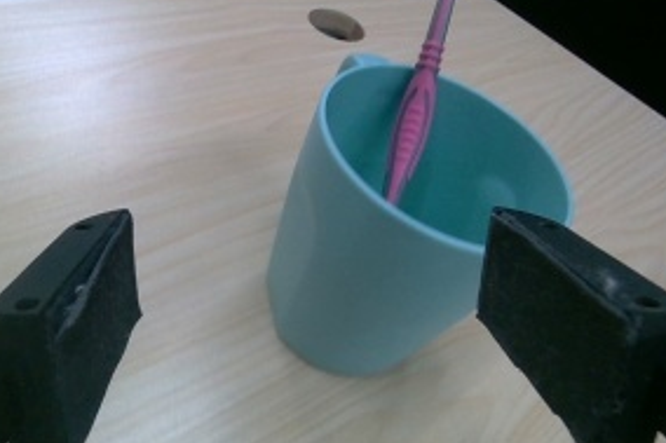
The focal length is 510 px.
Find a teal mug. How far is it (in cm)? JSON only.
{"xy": [371, 266], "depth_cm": 15.0}
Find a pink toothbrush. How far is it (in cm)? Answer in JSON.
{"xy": [423, 80], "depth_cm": 18.2}
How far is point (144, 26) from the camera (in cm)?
34.8
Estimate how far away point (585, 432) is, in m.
0.073
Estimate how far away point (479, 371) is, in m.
0.231
